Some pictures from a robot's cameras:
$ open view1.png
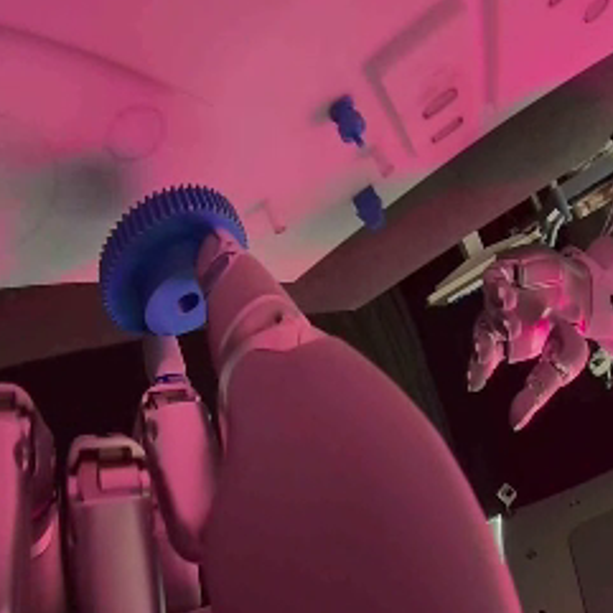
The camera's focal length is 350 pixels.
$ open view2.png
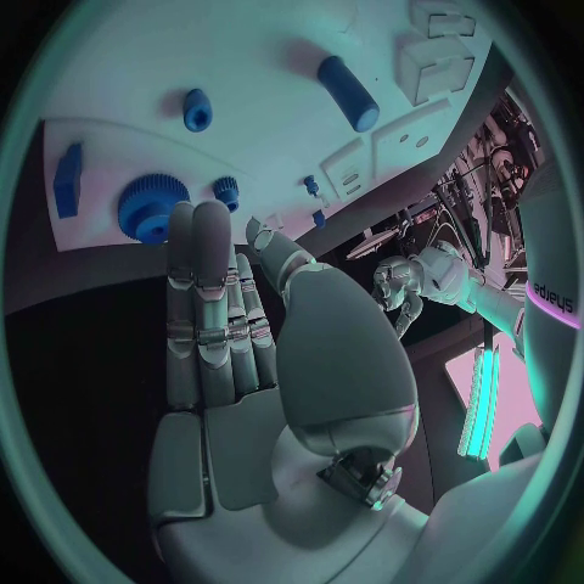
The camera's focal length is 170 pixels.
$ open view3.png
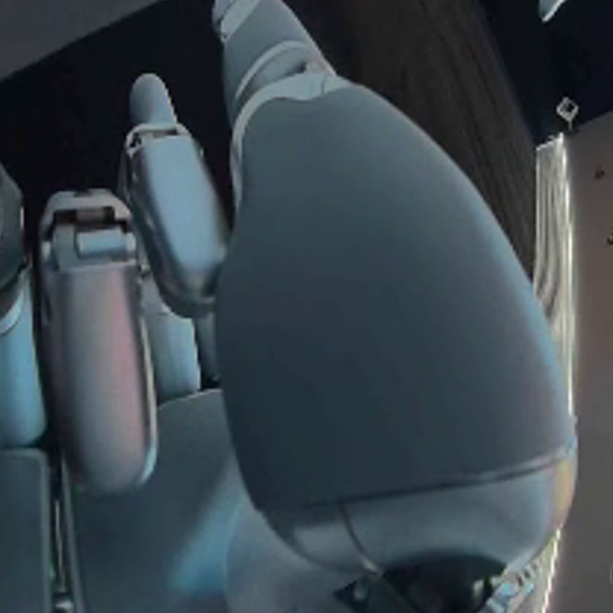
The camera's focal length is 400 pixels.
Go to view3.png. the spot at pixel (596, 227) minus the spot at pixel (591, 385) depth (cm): 41.1
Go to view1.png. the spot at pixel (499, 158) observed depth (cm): 35.7
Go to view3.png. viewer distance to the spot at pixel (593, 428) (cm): 149.0
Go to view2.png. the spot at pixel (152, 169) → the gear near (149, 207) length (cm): 2.2
